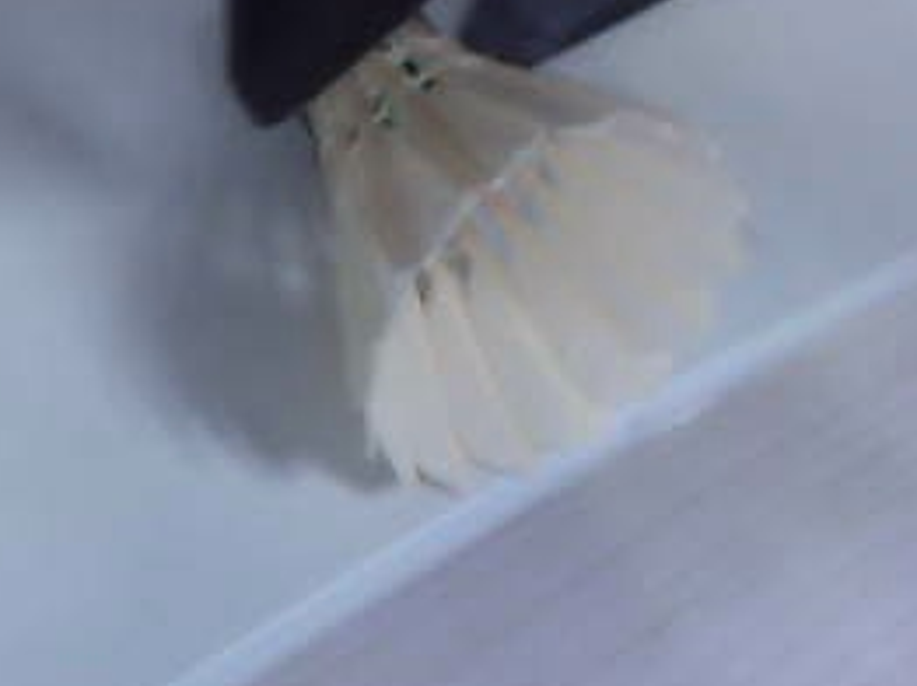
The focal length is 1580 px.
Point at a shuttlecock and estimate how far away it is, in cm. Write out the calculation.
Location: (537, 239)
Endpoints: (511, 68), (570, 441)
Apparent span = √((570 - 511)² + (441 - 68)²) = 378 px
Physical span ≈ 5.9 cm
Distance from the camera = focal length · physical span / apparent span = 1580 · 5.9 / 378 = 24.7 cm
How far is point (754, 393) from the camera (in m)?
0.341
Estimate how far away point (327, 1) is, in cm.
20.4
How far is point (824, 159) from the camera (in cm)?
29.5
